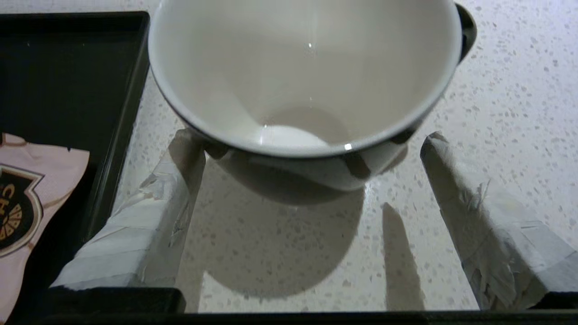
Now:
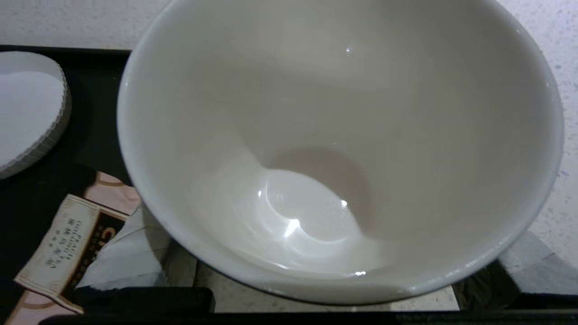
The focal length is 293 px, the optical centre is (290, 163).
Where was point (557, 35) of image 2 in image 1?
out of view
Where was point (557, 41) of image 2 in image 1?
out of view
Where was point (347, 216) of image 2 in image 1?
hidden
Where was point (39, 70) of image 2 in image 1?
out of view
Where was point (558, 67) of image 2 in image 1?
[479, 8]
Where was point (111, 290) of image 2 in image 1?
on the gripper
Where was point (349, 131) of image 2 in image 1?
[226, 63]
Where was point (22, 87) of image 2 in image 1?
out of view
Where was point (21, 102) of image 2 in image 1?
out of view
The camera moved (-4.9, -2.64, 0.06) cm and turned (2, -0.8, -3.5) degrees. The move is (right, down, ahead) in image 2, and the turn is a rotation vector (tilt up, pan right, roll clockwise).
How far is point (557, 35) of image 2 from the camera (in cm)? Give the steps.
Same point in image 1: out of view, so can't triangulate
Depth ≈ 21.8 cm
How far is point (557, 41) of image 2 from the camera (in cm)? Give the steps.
Same point in image 1: out of view, so can't triangulate
Depth ≈ 21.7 cm
